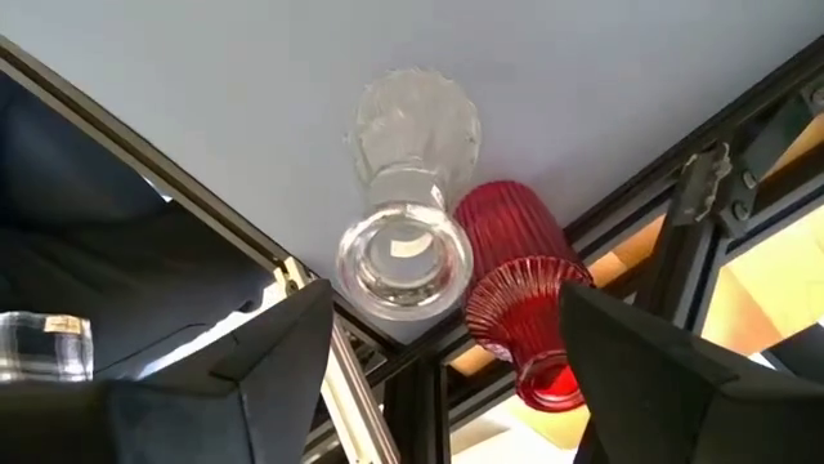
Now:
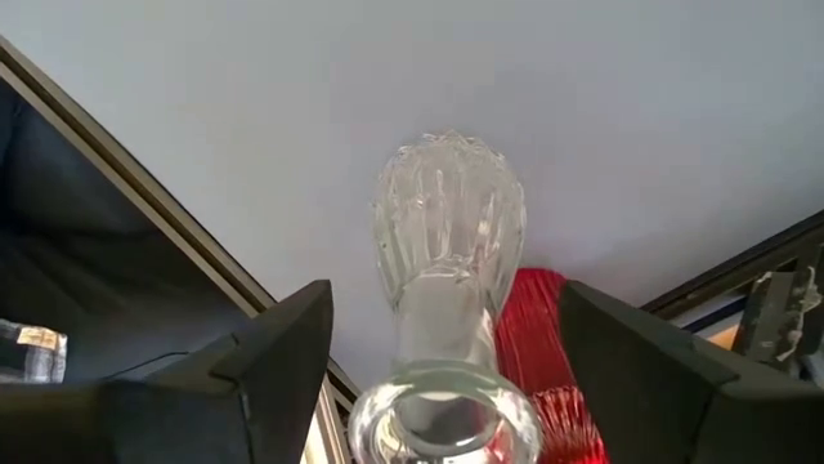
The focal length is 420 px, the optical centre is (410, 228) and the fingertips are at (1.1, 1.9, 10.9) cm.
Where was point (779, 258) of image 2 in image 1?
[704, 142]
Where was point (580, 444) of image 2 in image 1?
[532, 294]
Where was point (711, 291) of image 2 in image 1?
[649, 181]
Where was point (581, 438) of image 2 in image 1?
[533, 290]
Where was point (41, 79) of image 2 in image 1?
[39, 68]
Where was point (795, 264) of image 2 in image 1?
[715, 144]
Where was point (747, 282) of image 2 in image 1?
[678, 167]
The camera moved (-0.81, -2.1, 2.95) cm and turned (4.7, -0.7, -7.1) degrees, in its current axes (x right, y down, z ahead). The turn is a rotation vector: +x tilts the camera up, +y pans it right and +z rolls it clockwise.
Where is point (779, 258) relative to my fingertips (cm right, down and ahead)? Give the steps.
Same point in image 1: (704, 142)
Lens distortion: small
With the camera's turn undone = (704, 142) rotated by (-4.7, 0.7, 7.1) degrees = (715, 214)
Parallax in x = 715 - 779 = -64 px
Pixels from centre = 715 - 410 = 305 px
Depth = (focal length * move right - pixels from centre * move ahead) / parallax = (420 * (-0.81) - 305 * 2.95) / (-64) = (-340.2 - 899.75) / (-64) = -1239.95 / (-64) = 19.4 cm
Right of the camera: about 17.2 cm
Down from the camera: about 1.4 cm
Offset = (right, down, depth) - fingertips = (17.2, 1.4, 19.4) - (1.1, 1.9, 10.9) = (16.1, -0.5, 8.5) cm
Would the fingertips close on that exact spot? no
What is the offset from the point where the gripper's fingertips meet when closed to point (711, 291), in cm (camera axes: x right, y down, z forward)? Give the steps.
Same point in image 1: (649, 181)
Lens distortion: small
With the camera's turn undone = (649, 181) rotated by (-4.7, 0.7, 7.1) degrees = (657, 246)
Parallax in x = 657 - 711 = -54 px
Pixels from centre = 657 - 410 = 247 px
Depth = (focal length * move right - pixels from centre * move ahead) / parallax = (420 * (-0.81) - 247 * 2.95) / (-54) = (-340.2 - 728.65) / (-54) = -1068.85 / (-54) = 19.8 cm
Right of the camera = (x - centre x) * depth / focal length = (711 - 410) * 19.8 / 420 = 14.2 cm
Down from the camera = (y - centre y) * depth / focal length = (291 - 228) * 19.8 / 420 = 3.0 cm
Offset = (right, down, depth) - fingertips = (14.2, 3.0, 19.8) - (1.1, 1.9, 10.9) = (13.1, 1.1, 8.9) cm
Would the fingertips close on that exact spot? no
